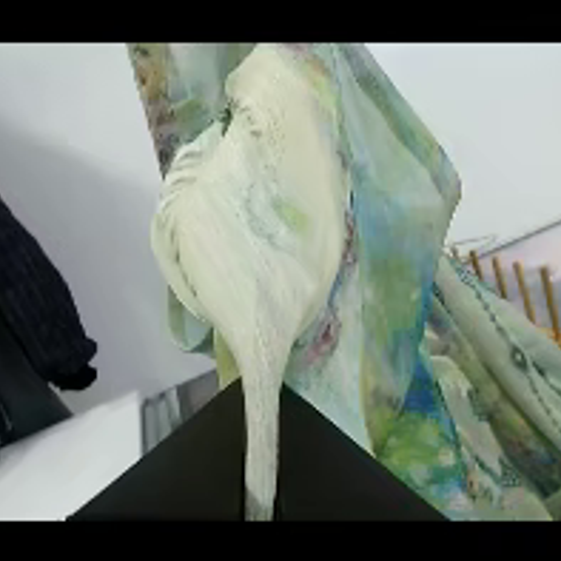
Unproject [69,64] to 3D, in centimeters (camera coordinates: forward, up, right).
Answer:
(94.0, 30.9, -30.1)

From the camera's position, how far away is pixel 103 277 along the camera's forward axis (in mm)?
1029

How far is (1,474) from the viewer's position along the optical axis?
96.0cm

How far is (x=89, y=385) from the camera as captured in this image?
101.7cm

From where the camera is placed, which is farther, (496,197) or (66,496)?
(496,197)

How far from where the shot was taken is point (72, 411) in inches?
42.95

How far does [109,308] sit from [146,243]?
0.410 ft

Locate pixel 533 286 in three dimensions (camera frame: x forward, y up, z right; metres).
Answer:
(0.911, -0.008, 0.347)

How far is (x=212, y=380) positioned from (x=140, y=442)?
16.9cm

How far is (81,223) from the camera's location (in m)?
1.002

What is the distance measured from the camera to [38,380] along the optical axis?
1060 mm

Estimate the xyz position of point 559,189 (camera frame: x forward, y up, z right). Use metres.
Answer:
(1.128, 0.152, 0.467)

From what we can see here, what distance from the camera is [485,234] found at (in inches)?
44.62

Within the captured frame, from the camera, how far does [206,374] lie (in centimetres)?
107.2

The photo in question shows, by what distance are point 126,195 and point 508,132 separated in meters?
0.620

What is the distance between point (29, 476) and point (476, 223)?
2.681ft

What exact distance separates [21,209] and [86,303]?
17.5cm

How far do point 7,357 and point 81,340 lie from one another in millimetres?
134

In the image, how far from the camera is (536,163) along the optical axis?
1111mm
